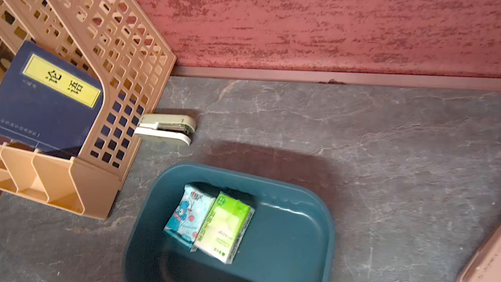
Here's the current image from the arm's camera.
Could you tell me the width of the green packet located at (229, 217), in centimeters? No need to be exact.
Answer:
Around 5 centimeters
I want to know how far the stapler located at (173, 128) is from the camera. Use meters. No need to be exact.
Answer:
Around 0.43 meters
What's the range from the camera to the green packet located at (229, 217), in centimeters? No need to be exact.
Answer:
Around 33 centimeters
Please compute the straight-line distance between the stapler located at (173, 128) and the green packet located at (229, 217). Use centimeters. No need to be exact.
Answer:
Around 19 centimeters
